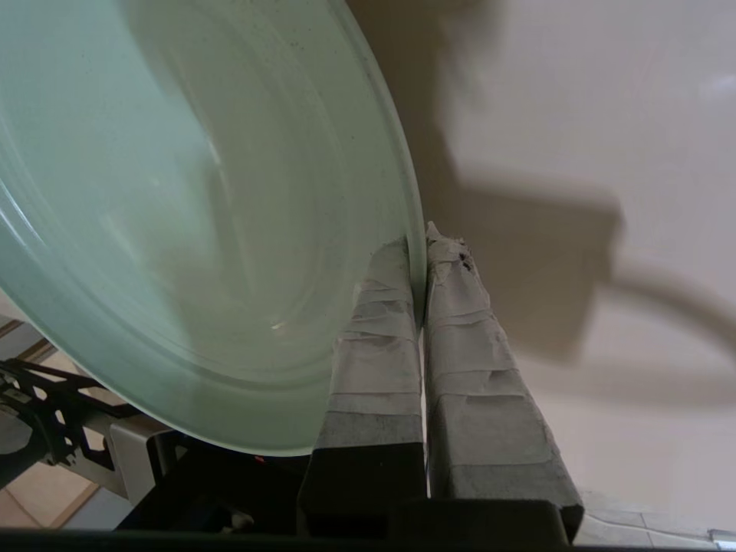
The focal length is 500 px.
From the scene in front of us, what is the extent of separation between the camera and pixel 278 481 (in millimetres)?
503

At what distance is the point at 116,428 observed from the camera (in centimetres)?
54.7

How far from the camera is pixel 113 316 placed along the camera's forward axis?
0.706ft

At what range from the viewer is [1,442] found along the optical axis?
0.57 m

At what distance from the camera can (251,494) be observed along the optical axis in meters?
0.49

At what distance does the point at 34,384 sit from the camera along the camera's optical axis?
1.972 ft

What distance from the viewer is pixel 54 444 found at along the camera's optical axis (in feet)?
2.02

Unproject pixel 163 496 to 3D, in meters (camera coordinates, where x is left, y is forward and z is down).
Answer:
(0.204, 0.494, 0.219)

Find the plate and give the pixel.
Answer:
(152, 192)

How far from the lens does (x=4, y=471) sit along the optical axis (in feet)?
1.88

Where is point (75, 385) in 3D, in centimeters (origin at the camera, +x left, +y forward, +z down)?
(34.9, 59.3, 13.0)
